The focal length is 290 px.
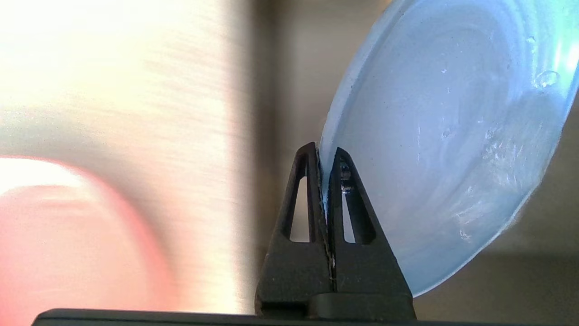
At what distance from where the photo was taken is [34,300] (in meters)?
0.23

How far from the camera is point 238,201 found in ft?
0.73

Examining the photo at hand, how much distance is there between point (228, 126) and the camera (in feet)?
0.70

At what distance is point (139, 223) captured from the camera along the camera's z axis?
0.22 m

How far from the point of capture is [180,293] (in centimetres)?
23.5

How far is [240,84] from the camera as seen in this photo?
21.1 centimetres

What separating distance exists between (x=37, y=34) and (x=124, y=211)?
0.468ft

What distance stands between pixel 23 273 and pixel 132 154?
13.8 centimetres

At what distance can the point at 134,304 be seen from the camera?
0.24 m

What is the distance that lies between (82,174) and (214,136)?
0.10m

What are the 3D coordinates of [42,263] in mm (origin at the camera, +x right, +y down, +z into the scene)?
(-204, 79, 238)

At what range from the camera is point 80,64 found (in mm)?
212

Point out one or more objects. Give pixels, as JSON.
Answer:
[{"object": "wet plate", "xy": [453, 136]}]

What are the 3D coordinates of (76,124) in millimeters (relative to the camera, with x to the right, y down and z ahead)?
(-162, -32, 219)

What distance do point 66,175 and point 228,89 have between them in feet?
0.42
